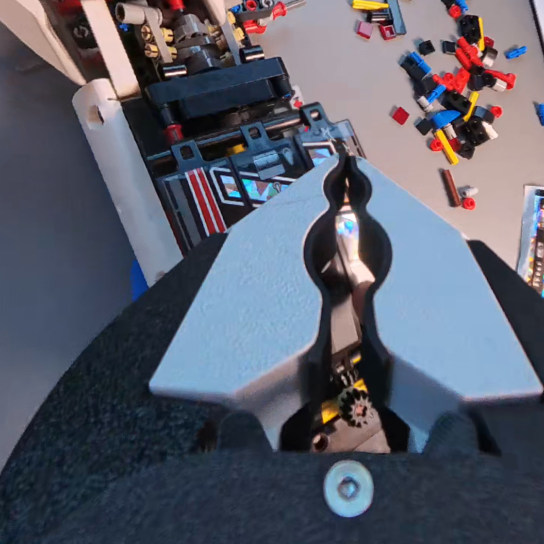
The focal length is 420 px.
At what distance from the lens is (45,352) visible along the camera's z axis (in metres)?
0.200

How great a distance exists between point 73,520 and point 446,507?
43 mm

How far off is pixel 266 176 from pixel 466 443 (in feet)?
0.349

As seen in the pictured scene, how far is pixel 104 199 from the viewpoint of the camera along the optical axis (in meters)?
0.201

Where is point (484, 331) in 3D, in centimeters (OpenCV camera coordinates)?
(3.8, 1.0, 7.1)

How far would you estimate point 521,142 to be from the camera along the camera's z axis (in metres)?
0.246

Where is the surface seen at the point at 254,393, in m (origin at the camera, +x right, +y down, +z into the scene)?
(-0.002, 0.018, 0.071)

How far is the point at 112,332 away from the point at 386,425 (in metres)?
0.140

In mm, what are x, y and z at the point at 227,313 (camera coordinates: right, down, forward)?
(-7, 7, 82)

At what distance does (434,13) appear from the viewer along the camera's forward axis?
231mm

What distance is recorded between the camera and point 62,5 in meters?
0.170

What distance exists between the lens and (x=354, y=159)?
0.412ft

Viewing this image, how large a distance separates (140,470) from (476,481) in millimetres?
43

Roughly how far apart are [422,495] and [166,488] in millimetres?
30

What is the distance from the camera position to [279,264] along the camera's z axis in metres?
0.090

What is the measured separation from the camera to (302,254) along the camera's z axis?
0.300ft

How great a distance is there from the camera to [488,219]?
24.2cm

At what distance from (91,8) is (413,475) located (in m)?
0.179
